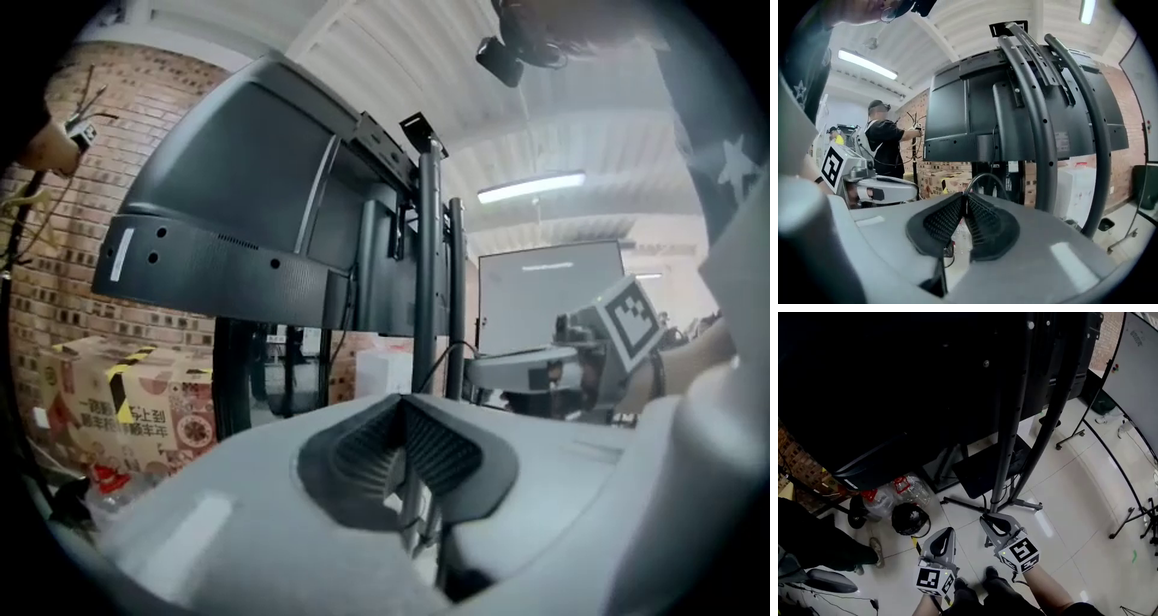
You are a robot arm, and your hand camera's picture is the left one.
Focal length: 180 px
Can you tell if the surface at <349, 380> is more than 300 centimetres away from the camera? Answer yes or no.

no

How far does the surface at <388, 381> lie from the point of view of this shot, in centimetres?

89.1 centimetres

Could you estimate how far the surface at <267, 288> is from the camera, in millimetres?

208 millimetres

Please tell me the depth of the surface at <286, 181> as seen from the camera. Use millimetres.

238 millimetres

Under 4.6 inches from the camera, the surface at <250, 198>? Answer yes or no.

no

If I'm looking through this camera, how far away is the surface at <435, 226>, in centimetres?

37.8 centimetres

